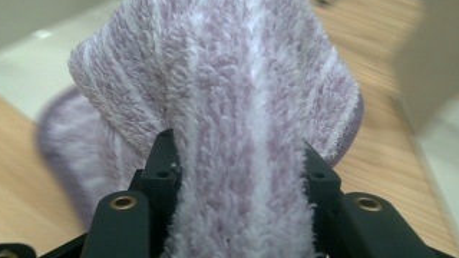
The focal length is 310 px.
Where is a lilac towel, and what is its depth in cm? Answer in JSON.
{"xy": [210, 62], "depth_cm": 8.6}
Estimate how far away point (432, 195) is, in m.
0.175
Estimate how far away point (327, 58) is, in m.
0.111
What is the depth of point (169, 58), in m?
0.094
